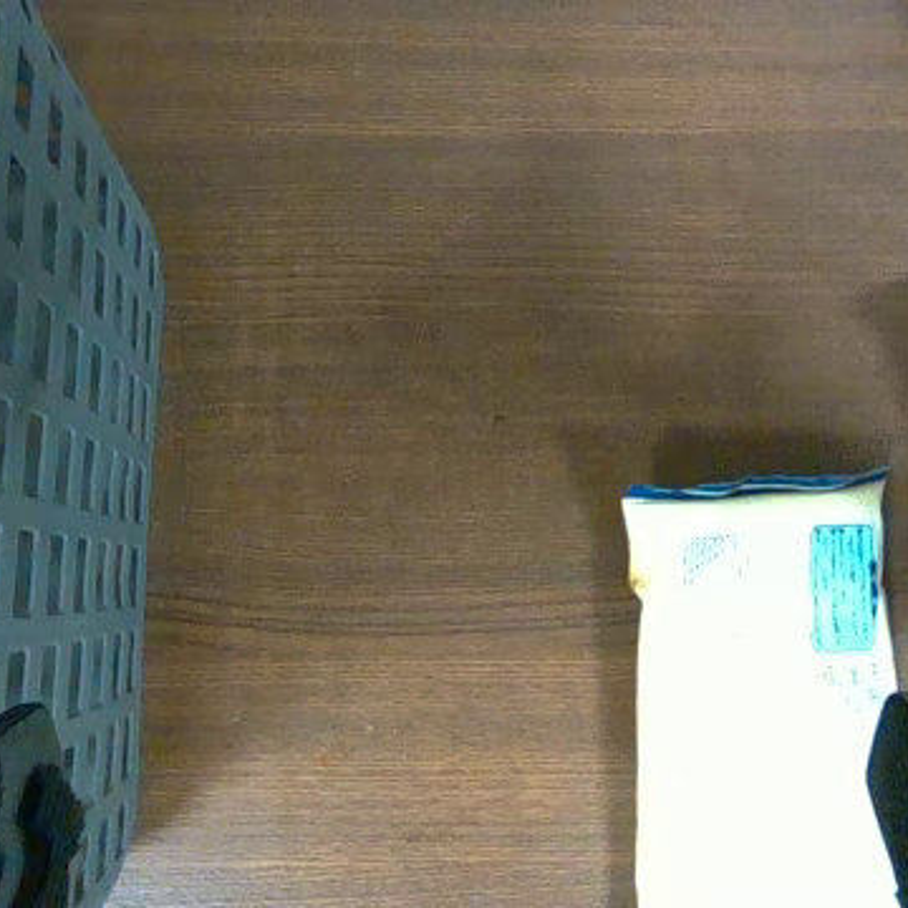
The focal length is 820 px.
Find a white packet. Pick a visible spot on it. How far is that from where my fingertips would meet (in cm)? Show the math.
Where the fingertips would meet: pixel (467, 746), depth ≈ 9.5 cm
White packet: pixel (757, 551), depth ≈ 38.2 cm
Forward = object depth - fingertip depth = 38.2 - 9.5 = 28.7 cm
Right of the fingertips ≈ 13.3 cm
Down from the fingertips ≈ 1.0 cm
Distance = √(forward² + right² + down²) = √(28.7² + 13.3² + 1.0²) = 31.6 cm
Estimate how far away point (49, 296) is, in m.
0.281
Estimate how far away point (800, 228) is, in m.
0.446
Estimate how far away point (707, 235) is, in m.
0.445
